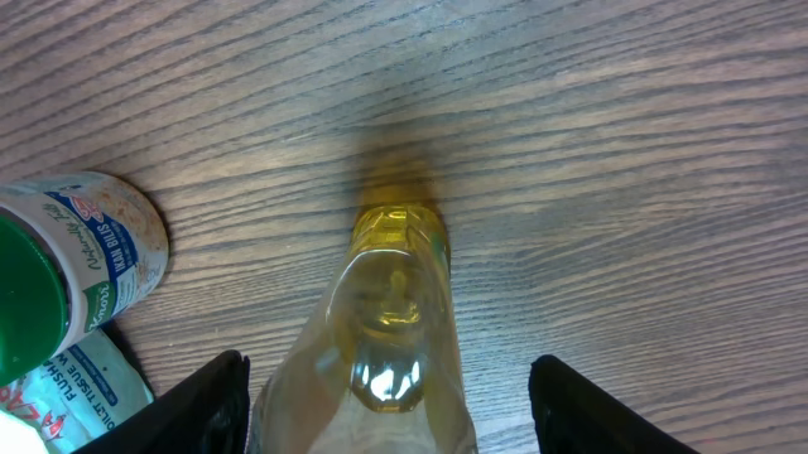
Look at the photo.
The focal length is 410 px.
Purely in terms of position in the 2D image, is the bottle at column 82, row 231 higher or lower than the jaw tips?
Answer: The bottle at column 82, row 231 is higher in the 2D image.
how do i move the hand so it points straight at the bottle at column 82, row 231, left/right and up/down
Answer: Translate 11.9 centimeters to the left and 0.6 centimeters up.
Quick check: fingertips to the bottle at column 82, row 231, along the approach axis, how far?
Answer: Approximately 6.4 centimeters.
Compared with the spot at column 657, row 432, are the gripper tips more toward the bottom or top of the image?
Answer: The gripper tips are nearer the top of the image than the spot at column 657, row 432.
